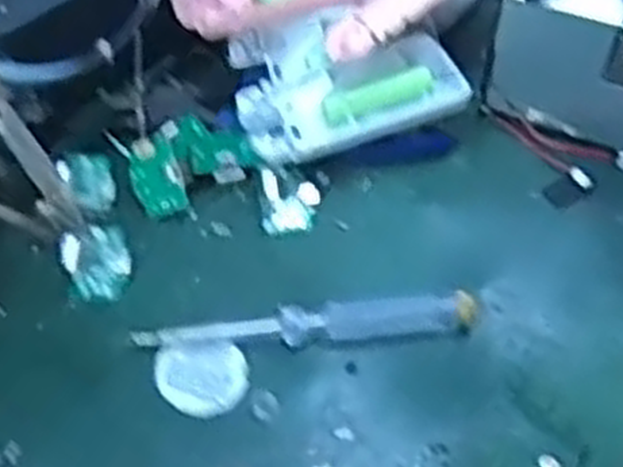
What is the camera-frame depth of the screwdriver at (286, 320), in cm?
42.1
